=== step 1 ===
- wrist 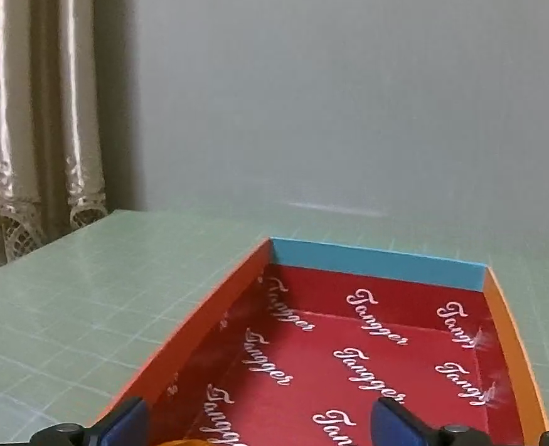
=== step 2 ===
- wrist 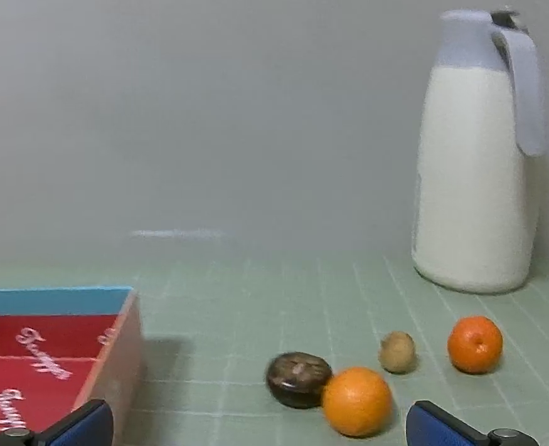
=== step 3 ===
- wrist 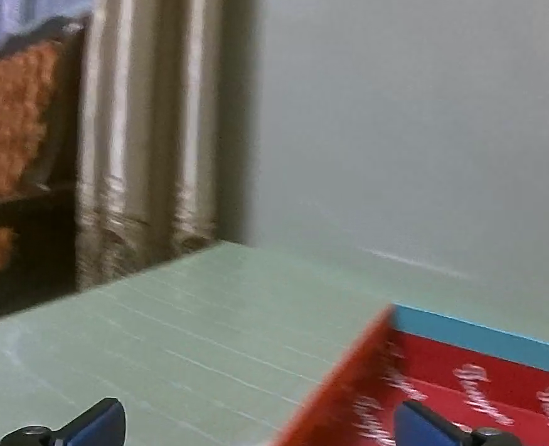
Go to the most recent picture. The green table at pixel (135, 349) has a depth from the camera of 13.3 in.
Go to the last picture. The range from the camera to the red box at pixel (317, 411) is 8.3 in.
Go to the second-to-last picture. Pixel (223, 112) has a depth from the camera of 19.8 in.
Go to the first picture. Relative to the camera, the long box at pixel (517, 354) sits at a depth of 7.8 in.
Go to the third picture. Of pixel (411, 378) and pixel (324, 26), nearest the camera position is pixel (411, 378).
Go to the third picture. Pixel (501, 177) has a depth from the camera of 20.0 in.
